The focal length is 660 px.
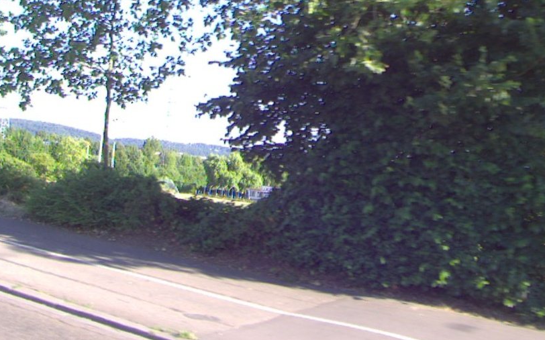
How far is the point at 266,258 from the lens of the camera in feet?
37.0

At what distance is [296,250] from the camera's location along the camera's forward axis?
34.5 feet

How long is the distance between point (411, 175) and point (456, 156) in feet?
2.23

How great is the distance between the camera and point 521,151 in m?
8.94

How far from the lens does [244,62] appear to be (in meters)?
11.1

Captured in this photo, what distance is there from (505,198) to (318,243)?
9.35ft

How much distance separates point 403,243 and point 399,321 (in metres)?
1.82

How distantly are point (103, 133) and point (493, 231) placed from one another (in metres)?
8.64

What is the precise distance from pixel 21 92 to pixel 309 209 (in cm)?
712

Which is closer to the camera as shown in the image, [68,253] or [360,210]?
[360,210]

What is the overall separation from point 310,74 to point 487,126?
2759 millimetres

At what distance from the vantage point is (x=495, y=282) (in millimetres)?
9135

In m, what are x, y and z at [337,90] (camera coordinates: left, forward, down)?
(-0.96, 9.78, -1.13)

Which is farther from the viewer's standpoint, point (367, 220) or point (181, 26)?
point (181, 26)

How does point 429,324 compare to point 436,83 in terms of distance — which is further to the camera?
point 436,83

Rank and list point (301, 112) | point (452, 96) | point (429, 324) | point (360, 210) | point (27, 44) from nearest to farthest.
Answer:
point (429, 324) → point (452, 96) → point (360, 210) → point (301, 112) → point (27, 44)

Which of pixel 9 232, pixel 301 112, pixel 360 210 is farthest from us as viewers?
pixel 9 232

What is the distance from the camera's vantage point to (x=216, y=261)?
37.4 feet

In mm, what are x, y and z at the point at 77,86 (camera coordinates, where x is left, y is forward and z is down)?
(4555, 15473, -1890)

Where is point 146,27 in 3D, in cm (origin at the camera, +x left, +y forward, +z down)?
(278, 1468, -302)

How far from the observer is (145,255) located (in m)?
11.3

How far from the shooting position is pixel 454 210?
30.8 ft

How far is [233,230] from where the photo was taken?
11.4 metres
